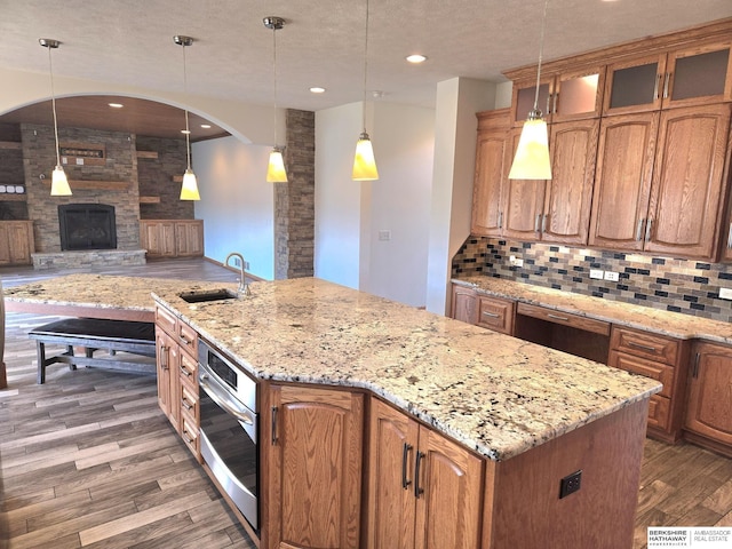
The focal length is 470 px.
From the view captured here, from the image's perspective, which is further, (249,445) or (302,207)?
(302,207)

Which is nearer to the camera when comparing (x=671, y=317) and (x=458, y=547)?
(x=458, y=547)

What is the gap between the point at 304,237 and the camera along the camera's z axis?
21.1 feet

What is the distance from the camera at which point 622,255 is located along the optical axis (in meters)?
3.62

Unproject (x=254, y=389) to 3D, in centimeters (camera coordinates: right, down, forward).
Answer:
(-44, 46, 188)

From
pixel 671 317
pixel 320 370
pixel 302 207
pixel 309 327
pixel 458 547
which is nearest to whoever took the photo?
pixel 458 547

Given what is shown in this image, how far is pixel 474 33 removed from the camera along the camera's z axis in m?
3.02

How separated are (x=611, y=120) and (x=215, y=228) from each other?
8.49 m

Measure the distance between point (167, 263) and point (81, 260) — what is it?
63.2 inches

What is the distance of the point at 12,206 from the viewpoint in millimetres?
9430

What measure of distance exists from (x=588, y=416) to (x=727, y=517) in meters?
1.62

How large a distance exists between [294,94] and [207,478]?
3984mm

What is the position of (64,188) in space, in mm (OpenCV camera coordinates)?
(-2231, -639, 3482)

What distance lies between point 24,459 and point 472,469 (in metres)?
2.73

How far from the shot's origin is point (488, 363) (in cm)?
192

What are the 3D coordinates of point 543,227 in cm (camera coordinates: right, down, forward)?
(143, -38, 378)

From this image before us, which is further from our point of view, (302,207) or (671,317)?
(302,207)

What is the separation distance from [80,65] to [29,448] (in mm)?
3102

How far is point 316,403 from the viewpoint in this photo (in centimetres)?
178

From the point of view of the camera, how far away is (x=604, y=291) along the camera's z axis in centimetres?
375

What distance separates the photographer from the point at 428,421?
1.43 metres

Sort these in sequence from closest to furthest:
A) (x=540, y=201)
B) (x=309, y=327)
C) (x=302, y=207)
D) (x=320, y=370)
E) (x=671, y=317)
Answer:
(x=320, y=370)
(x=309, y=327)
(x=671, y=317)
(x=540, y=201)
(x=302, y=207)

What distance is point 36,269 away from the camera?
8977 millimetres
